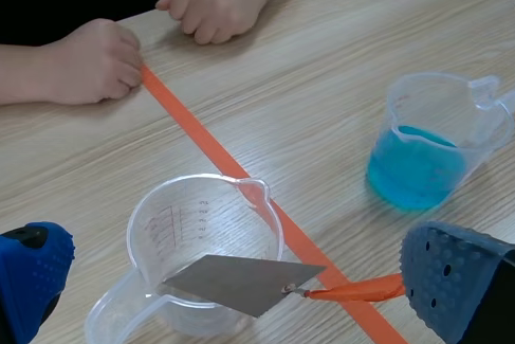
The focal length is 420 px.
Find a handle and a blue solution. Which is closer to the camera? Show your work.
Handle: pixel (124, 308), depth ~ 22.8 cm
Blue solution: pixel (414, 174), depth ~ 32.5 cm
Comparison: 22.8 < 32.5
Closer to the camera: handle
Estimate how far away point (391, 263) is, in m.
0.337
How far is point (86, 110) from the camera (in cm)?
44.1
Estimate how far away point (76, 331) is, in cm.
30.3
